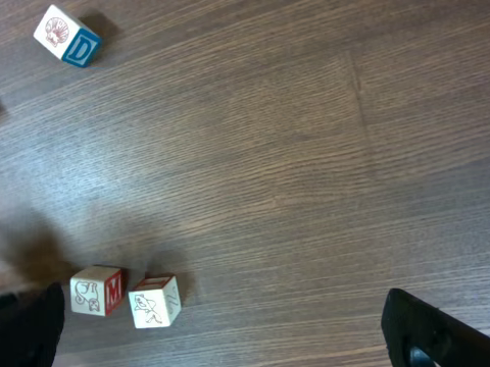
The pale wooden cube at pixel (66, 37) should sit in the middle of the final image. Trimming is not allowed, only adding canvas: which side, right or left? left
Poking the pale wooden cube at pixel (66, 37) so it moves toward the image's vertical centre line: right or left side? left
